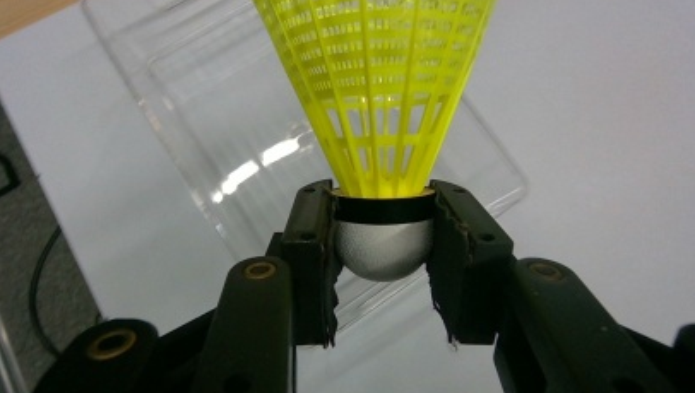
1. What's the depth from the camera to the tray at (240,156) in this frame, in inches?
It's about 11.2 inches away.
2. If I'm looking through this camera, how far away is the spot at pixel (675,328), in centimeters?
Roughly 26.7 centimeters.
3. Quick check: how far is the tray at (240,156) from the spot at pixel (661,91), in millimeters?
~343 millimeters
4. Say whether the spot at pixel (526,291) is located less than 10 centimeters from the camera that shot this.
Yes.
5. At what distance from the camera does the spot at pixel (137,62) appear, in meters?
Looks like 0.298 meters.
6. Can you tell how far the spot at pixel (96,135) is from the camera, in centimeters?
Looks like 28.8 centimeters.
